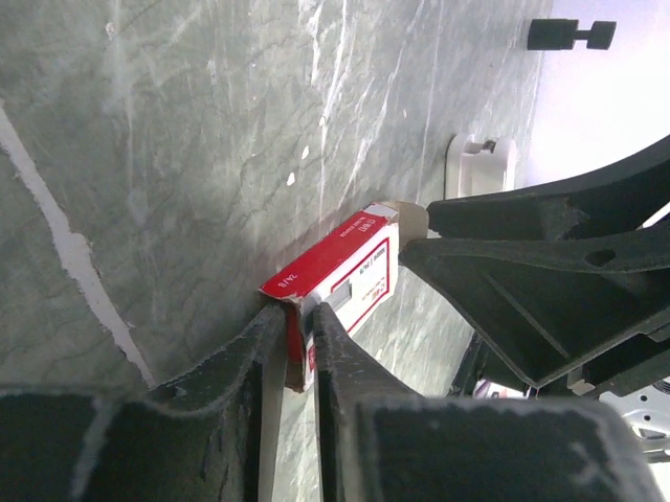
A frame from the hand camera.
What's the depth of the red-and-white box at [345, 261] in this frame? Answer in m.

0.157

Please compare the surface at [464, 152] and the surface at [137, 233] and say which is nearer to the camera.

surface at [137, 233]

For this image, is the camera closer to the surface at [420, 328] or not, when compared with the surface at [263, 207]? Return a boolean.

False

Is the surface at [405, 100] less than 0.099m from the camera? Return a boolean.

False

Estimate the distance between the camera and the surface at [575, 93]. Answer in m.

0.619

